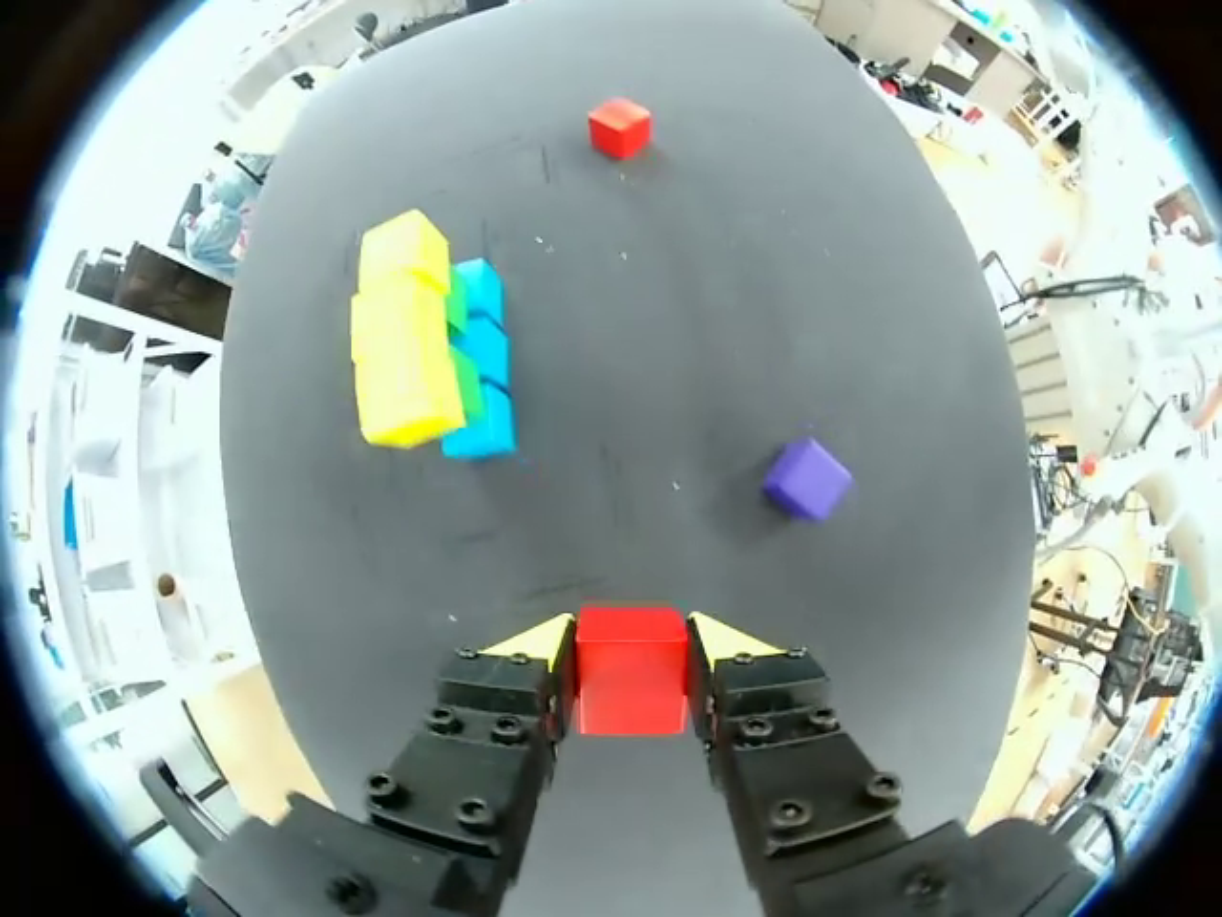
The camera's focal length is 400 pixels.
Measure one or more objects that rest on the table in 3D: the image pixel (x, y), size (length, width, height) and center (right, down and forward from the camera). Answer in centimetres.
purple cube: [806, 482]; [3.4, 3.3, 3.0]; [9.6, 1.2, 18.8] cm

